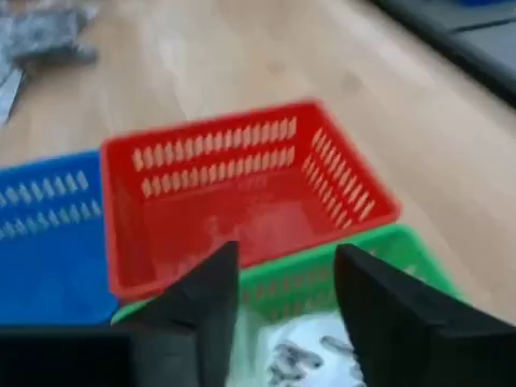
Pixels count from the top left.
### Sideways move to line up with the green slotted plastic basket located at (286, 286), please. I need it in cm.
Right: 0.7 cm

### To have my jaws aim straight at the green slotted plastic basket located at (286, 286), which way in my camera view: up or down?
Down

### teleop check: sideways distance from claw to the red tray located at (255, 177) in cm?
Left: 0.8 cm

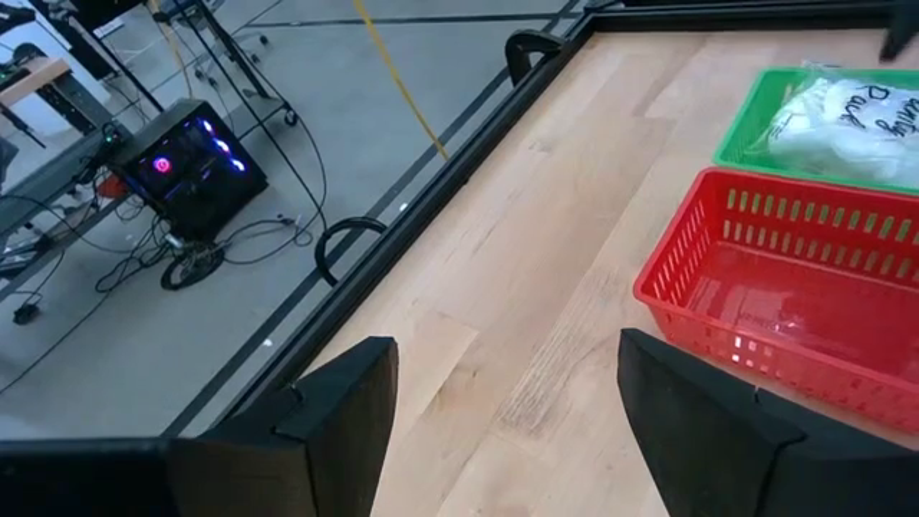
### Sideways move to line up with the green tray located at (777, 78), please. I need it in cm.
Right: 21.9 cm

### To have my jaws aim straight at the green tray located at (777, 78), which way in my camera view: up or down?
Up

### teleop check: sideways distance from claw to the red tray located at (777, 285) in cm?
Right: 18.4 cm

